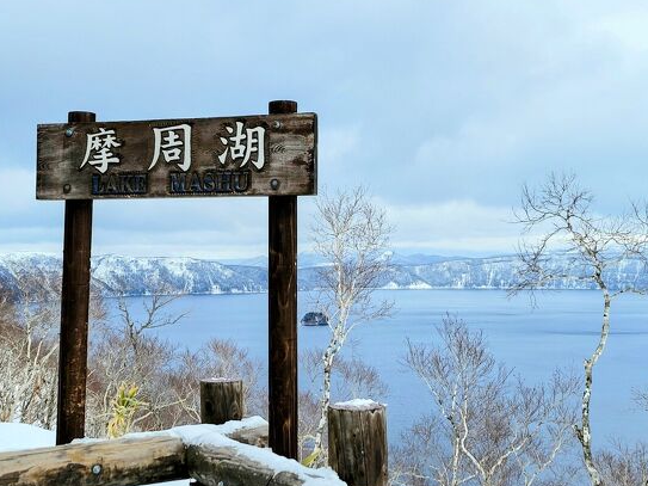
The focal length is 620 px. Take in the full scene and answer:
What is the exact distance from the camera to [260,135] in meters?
2.90

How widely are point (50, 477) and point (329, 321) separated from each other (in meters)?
13.1

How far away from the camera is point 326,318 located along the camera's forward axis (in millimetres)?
15484

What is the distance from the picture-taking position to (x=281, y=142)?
2.88 m

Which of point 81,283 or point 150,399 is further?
point 150,399

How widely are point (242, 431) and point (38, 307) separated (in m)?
23.9

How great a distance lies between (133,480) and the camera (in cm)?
259

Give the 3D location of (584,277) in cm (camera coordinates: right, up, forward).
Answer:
(598, -79, 1444)

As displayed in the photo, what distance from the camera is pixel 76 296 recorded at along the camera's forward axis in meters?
3.12

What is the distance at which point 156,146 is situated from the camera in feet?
10.0

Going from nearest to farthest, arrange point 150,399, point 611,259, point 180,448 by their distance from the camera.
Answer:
point 180,448 → point 611,259 → point 150,399

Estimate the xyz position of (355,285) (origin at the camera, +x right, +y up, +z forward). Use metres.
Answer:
(0.77, -1.07, 15.52)

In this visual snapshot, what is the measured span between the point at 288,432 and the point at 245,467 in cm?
43

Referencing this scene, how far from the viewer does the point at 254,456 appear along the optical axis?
2.32 m

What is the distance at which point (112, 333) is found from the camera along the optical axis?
29725mm

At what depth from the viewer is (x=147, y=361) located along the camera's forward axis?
2439 cm

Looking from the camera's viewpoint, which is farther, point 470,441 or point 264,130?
point 470,441

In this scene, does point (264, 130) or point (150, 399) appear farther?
point (150, 399)

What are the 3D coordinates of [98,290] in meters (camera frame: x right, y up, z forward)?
(-8.74, -1.85, 23.64)

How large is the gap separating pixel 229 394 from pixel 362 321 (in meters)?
13.1

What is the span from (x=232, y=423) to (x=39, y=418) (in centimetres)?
1967

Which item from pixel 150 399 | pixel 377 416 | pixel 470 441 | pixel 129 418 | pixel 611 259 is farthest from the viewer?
pixel 470 441

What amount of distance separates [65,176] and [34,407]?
67.3ft
